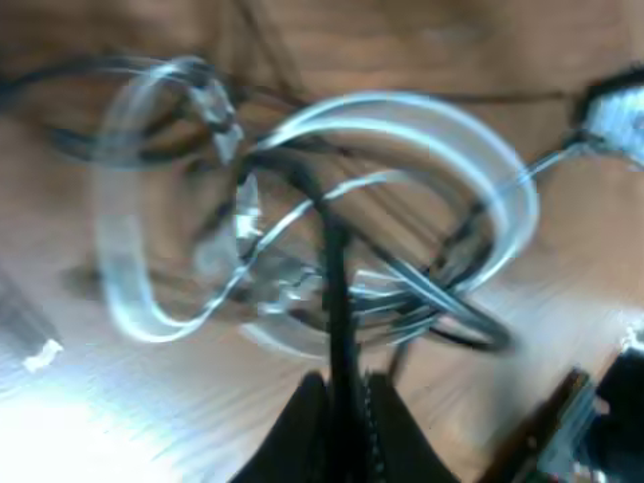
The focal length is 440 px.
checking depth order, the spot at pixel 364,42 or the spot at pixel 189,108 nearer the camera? The spot at pixel 189,108, by the look of it.
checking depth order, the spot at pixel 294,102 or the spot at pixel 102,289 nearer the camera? The spot at pixel 102,289, by the look of it.
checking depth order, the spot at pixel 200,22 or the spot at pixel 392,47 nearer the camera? The spot at pixel 200,22, by the look of it.
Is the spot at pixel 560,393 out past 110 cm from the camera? nope
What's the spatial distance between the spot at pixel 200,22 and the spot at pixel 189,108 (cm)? About 4.9 cm.
